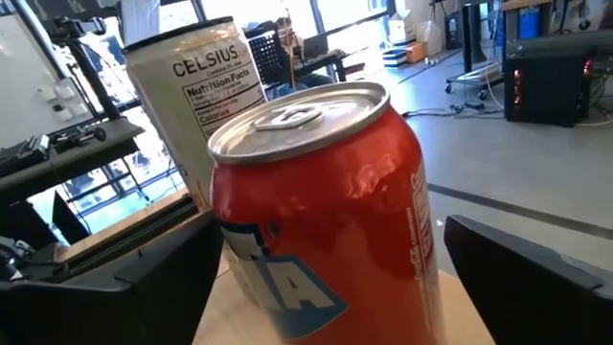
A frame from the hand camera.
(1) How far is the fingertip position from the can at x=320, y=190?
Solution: About 4.1 centimetres.
